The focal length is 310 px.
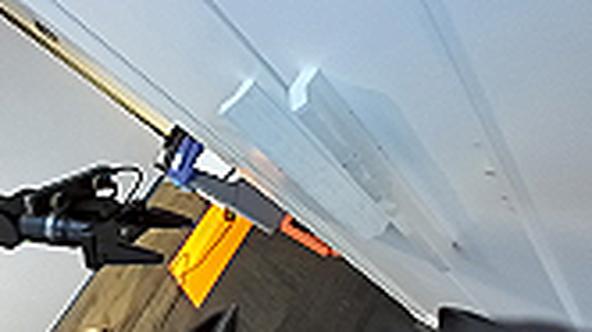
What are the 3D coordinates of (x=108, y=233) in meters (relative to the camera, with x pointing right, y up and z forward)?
(-0.232, -0.084, 0.377)

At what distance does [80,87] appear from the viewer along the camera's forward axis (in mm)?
1792

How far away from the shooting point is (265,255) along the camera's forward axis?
1.760 metres

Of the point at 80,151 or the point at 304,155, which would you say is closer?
the point at 304,155

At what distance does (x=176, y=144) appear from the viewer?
1698 mm

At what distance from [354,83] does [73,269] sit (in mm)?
2246

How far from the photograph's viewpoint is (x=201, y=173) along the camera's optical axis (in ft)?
4.839

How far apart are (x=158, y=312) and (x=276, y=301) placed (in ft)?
3.263

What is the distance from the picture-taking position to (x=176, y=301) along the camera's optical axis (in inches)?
77.69

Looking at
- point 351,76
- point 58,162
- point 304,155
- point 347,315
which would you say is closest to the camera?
point 351,76

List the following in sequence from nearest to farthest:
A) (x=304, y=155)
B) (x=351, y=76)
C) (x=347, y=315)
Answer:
(x=351, y=76) → (x=304, y=155) → (x=347, y=315)

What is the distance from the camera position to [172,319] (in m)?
1.887

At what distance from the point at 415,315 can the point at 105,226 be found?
3.501 feet

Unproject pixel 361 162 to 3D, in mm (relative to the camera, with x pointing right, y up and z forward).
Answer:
(40, 2, 188)

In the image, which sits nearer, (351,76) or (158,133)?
(351,76)

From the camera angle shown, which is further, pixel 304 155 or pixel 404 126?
pixel 304 155

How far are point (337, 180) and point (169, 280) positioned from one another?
2260mm

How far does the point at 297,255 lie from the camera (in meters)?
1.614

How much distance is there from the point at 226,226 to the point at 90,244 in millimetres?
1803

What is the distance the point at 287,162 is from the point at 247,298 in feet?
5.220

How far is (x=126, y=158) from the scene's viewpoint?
201.0 cm

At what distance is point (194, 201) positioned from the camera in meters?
2.658

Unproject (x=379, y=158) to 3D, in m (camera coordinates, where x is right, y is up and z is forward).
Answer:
(0.053, 0.005, 0.199)
